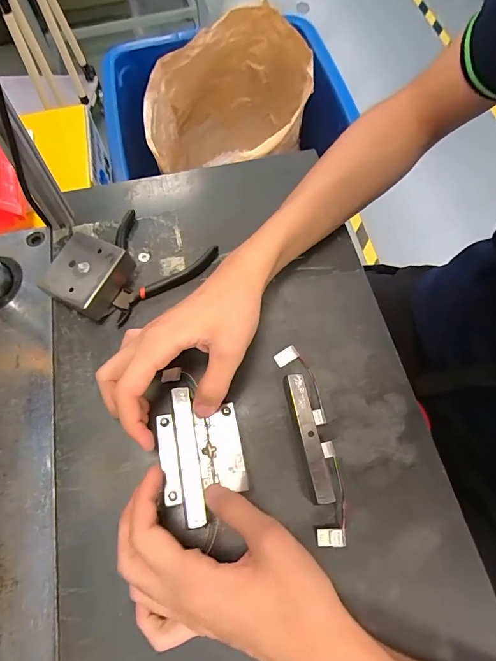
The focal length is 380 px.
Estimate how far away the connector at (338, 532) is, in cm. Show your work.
Endpoints: (331, 442), (330, 547)
Physical span: about 7.9 cm
Span in the image = sqrt((331 - 330)^2 + (547 - 442)^2) = 105 px
Distance from the camera = focal length * physical span / span in the image = 380 * 7.9 / 105 = 28.6 cm
